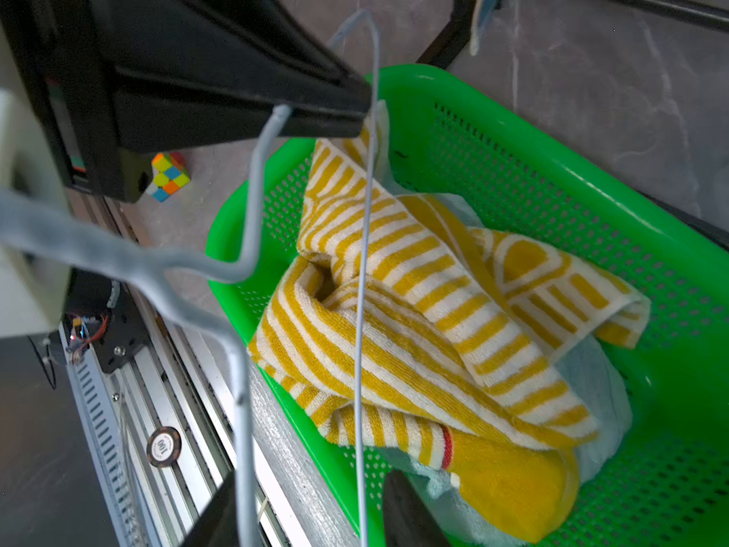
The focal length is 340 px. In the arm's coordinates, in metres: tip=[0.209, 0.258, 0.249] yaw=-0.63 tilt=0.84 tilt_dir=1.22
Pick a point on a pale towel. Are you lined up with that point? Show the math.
Pale towel: pixel (594, 366)
Going straight down, the gripper lands at: (381, 451)
Gap right in the picture ≈ 0.159 m
Gap up in the picture ≈ 0.057 m
Picture right, in the arm's axes = (cos(yaw), sin(yaw)) = (cos(-0.63), sin(-0.63)) = (0.808, -0.589)
Picture up, in the arm's axes = (-sin(yaw), cos(yaw)) = (0.589, 0.808)
Move = gap right × picture right + gap up × picture up = 0.159 × (0.808, -0.589) + 0.057 × (0.589, 0.808) = (0.162, -0.048) m
Goal = tip + move = (0.209, 0.258) + (0.162, -0.048) = (0.371, 0.210) m
Distance to move = √(0.162² + (-0.048)²) = 0.169 m
Lined up (within 0.02 m)? 0.169 ≥ 0.02, so no
